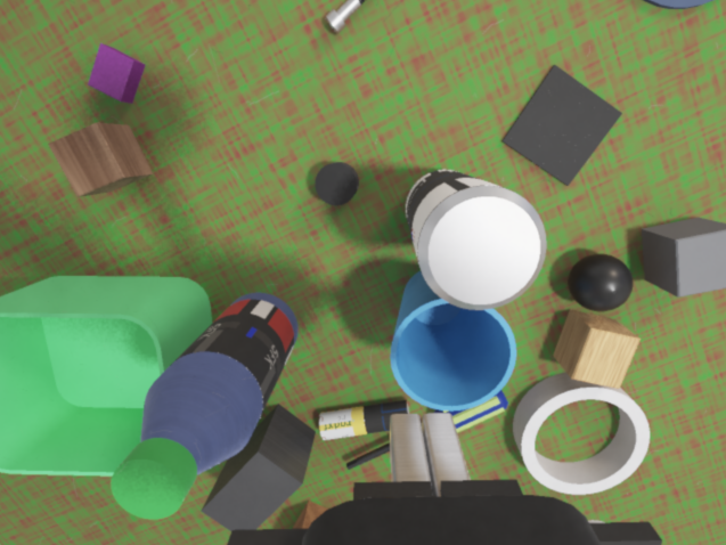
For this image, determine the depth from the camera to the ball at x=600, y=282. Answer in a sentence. It's about 271 millimetres away.
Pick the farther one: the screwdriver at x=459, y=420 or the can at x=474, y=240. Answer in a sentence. The screwdriver is farther.
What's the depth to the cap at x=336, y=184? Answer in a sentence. The depth is 278 millimetres.
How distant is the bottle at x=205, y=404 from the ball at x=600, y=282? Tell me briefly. Best guess: 243 millimetres.
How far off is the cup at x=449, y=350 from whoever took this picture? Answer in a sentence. It's about 288 millimetres away.
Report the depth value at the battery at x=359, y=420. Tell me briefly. 331 millimetres from the camera.
